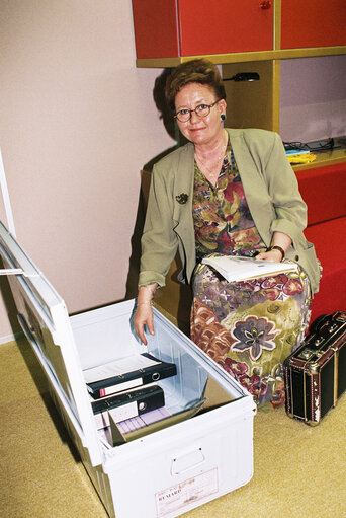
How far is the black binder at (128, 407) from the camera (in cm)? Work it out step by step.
Endpoints: (94, 415), (164, 394)
Physical size ≈ 26.5 cm
Apparent size = √((164 - 94)² + (415 - 394)²) = 73 px
Focal length ≈ 500 px
Distance from the camera = focal length × physical size / apparent size = 500 × 26.5 / 73 = 181.5 cm
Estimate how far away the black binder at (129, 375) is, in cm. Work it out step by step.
Endpoints: (86, 389), (174, 363)
Physical size ≈ 35.3 cm
Apparent size = √((174 - 86)² + (389 - 363)²) = 92 px
Distance from the camera = focal length × physical size / apparent size = 500 × 35.3 / 92 = 191.8 cm
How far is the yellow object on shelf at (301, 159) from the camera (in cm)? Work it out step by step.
Endpoints: (288, 160), (315, 156)
Physical size ≈ 15.3 cm
Apparent size = √((315 - 288)² + (160 - 156)²) = 27 px
Distance from the camera = focal length × physical size / apparent size = 500 × 15.3 / 27 = 283.3 cm
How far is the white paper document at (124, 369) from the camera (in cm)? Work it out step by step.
Endpoints: (84, 381), (156, 359)
Physical size ≈ 31.3 cm
Apparent size = √((156 - 84)² + (381 - 359)²) = 75 px
Distance from the camera = focal length × physical size / apparent size = 500 × 31.3 / 75 = 208.7 cm
